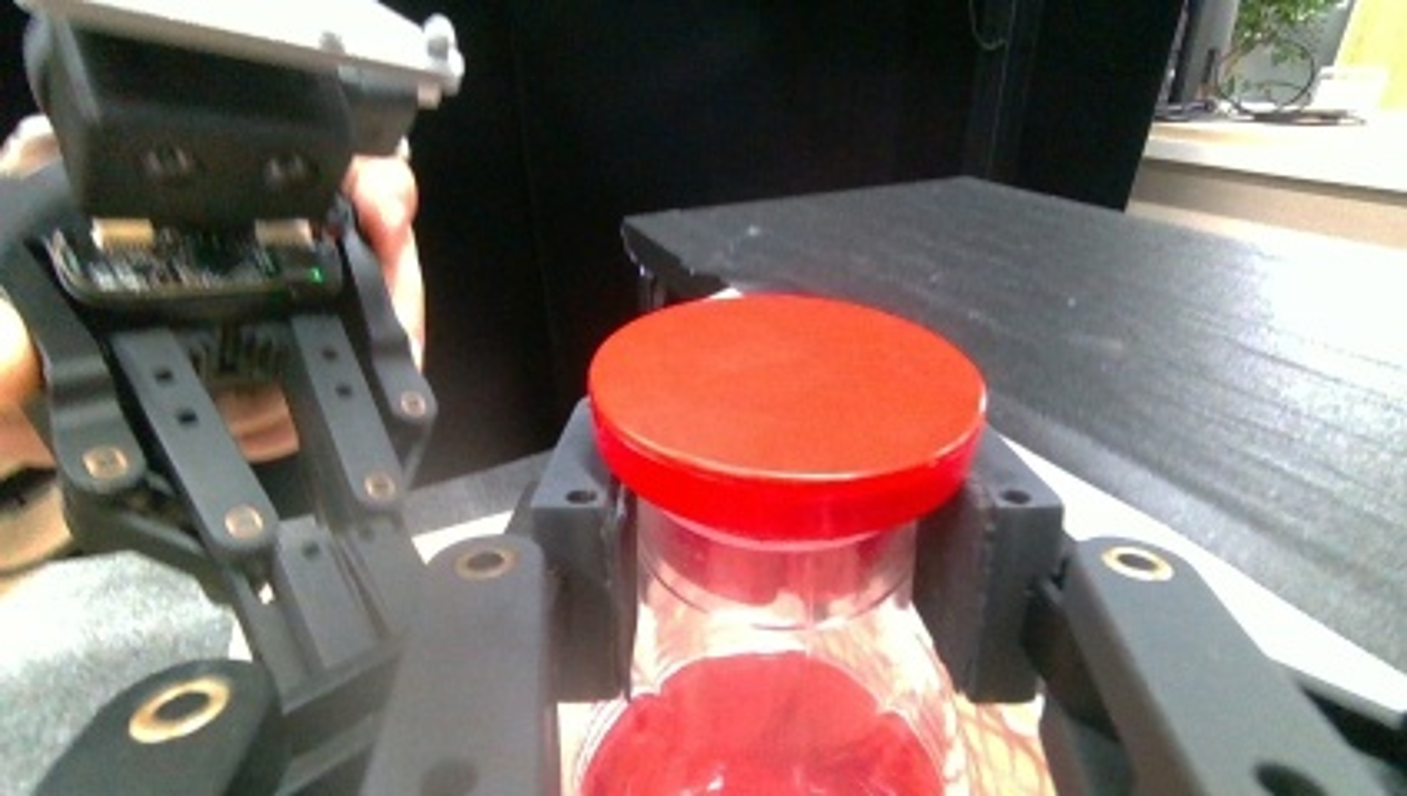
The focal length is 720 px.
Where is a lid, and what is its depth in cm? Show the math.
Position in the image: (788, 406)
Opposite edges: (595, 416), (983, 416)
Size in pixels = 983 - 595 = 388 px
Physical size ≈ 4.0 cm
Depth = focal length · physical size / size in pixels = 720 · 4.0 / 388 = 7.4 cm
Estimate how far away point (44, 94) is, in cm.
12.7
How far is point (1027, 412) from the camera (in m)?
0.158
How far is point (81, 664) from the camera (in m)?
1.227
